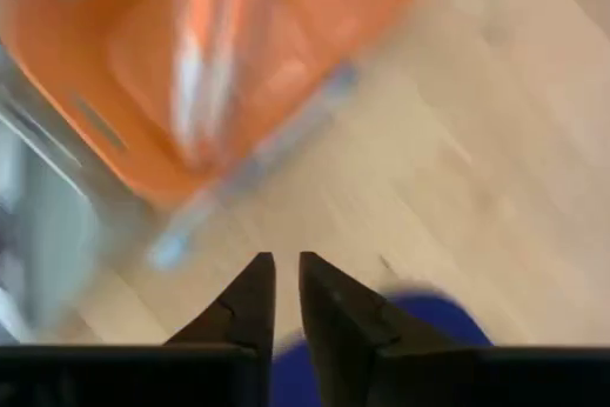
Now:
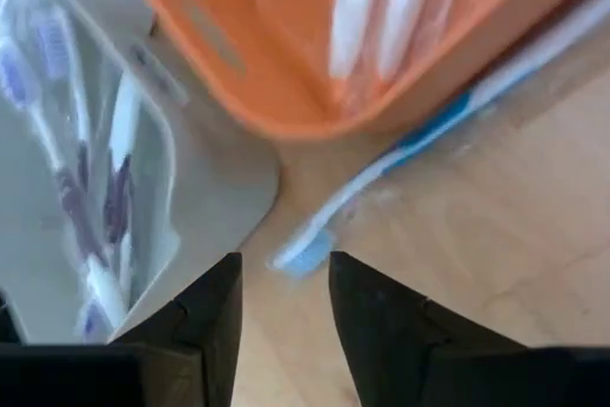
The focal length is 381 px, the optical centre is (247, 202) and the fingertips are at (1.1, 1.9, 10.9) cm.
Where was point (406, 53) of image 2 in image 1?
[222, 127]
